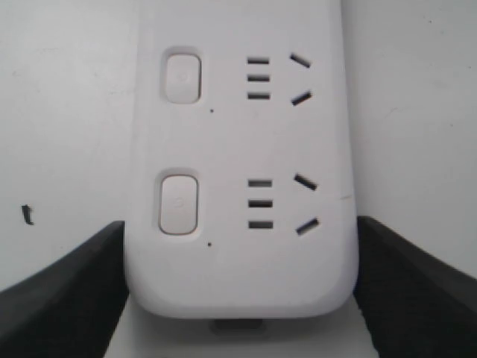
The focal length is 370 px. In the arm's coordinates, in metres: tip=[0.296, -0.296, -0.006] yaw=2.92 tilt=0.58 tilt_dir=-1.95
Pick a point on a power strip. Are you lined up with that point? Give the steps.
Power strip: at (238, 149)
Where the gripper would land: (242, 260)
Error right in the image ≈ -0.003 m
Error up in the image ≈ 0.033 m
Image right, in the arm's axes = (cos(yaw), sin(yaw)) = (cos(2.92), sin(2.92)) = (-0.976, 0.220)
Image up, in the arm's axes = (-sin(yaw), cos(yaw)) = (-0.220, -0.976)
Move = error right · image right + error up · image up = -0.003 · (-0.976, 0.220) + 0.033 · (-0.220, -0.976) = (-0.004, -0.033) m
New position = tip + move = (0.296, -0.296) + (-0.004, -0.033) = (0.292, -0.329) m
Length of the move = √((-0.004)² + (-0.033)²) = 0.033 m
Lined up (within 0.02 m)? 0.033 ≥ 0.02, so no
